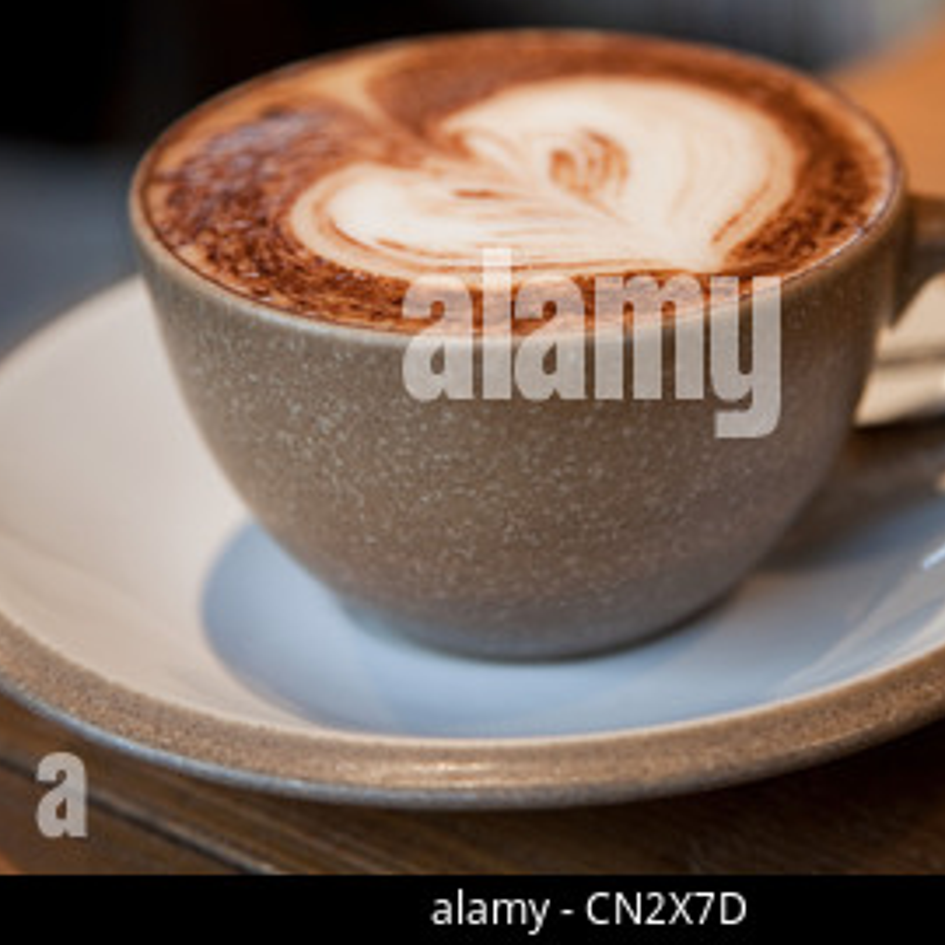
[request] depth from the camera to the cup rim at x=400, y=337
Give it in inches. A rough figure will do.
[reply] approximately 13 in
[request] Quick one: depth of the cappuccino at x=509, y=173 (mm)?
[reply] approximately 389 mm
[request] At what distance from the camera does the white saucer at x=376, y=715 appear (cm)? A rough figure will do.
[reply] approximately 37 cm
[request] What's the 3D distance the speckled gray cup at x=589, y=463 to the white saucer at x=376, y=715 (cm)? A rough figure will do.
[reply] approximately 5 cm
